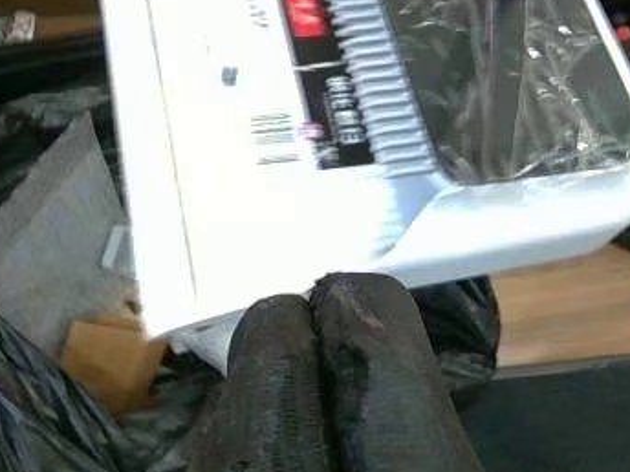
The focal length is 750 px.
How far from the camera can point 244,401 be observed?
74 mm

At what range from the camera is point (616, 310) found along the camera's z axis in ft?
3.251

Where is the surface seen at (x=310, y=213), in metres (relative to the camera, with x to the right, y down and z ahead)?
(-0.002, -0.012, 0.386)

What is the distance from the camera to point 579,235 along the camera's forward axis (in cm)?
38.6

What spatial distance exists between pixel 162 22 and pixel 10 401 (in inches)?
11.46

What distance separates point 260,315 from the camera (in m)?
0.090

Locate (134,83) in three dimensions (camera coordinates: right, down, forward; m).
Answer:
(-0.102, -0.087, 0.412)

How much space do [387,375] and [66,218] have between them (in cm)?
56.2

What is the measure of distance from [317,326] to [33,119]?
587 mm

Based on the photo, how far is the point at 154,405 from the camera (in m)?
0.613

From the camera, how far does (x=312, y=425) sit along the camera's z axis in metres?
0.071

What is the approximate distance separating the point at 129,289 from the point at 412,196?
39.8 cm

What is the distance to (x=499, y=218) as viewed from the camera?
14.85 inches

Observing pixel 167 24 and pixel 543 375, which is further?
pixel 543 375

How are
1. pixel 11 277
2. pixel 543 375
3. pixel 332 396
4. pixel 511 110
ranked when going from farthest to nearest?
pixel 543 375 > pixel 11 277 > pixel 511 110 > pixel 332 396

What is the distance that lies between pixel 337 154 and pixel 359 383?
328mm

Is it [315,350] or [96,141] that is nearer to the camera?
[315,350]

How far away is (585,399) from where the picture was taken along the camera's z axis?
0.917 m

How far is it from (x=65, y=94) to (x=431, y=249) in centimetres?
39.0

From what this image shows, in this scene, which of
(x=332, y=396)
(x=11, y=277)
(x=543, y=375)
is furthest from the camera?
(x=543, y=375)

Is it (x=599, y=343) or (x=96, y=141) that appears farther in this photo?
(x=599, y=343)

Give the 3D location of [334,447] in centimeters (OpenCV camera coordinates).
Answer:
(0.2, 2.0, 7.1)

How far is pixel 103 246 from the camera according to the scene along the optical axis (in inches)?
26.12
